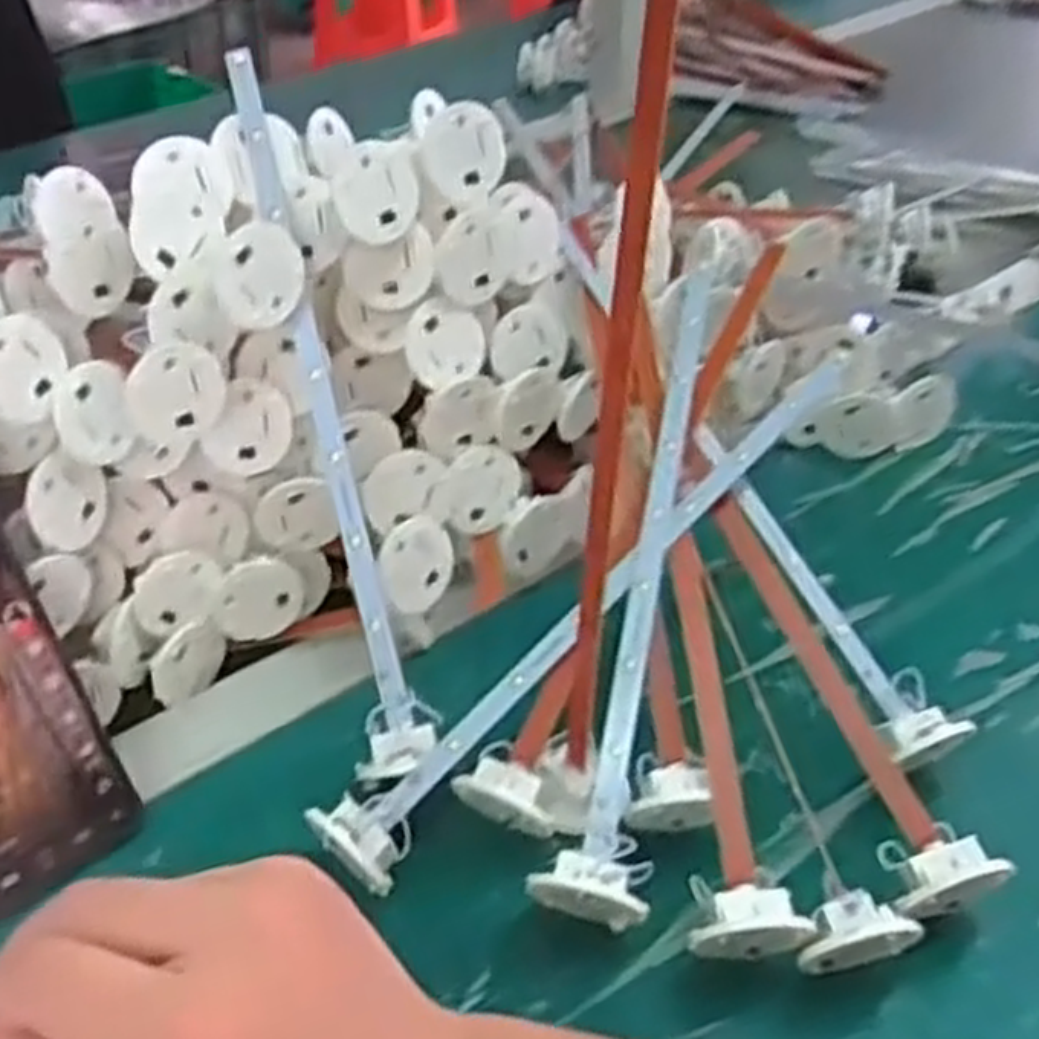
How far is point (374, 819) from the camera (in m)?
0.441
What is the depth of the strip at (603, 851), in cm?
46.1
